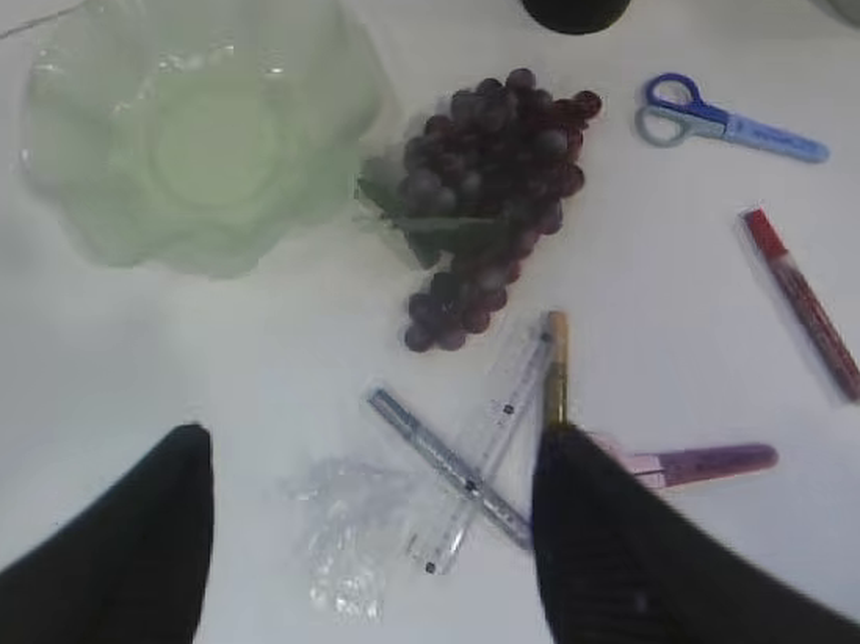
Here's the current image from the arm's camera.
**Question:** does the ruler at (484, 450) fall within 30 inches of gripper tips
**Answer:** yes

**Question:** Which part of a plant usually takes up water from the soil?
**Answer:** The roots usually take up water from the soil.

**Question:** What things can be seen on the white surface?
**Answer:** Bowl, grapes, scissors, pens, ruler, clear plastic

**Question:** The plastic sheet at (357, 533) relative to the end effector axis, up/down, as seen from the wrist camera, in inches?
**Answer:** 9.2 inches down

**Question:** How far ahead of your fingertips is the point at (447, 464), counting only the way the gripper faces, in inches?
**Answer:** ~11.3 inches

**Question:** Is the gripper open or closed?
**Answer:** The gripper is open, with its two dark fingers apart.

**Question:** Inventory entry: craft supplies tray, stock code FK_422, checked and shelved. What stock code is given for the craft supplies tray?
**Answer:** The stock code is FK_422.

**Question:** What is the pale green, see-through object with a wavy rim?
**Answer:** It is a bowl.

**Question:** Relative to the TCP, is the point at (447, 464) off to the right?
**Answer:** yes

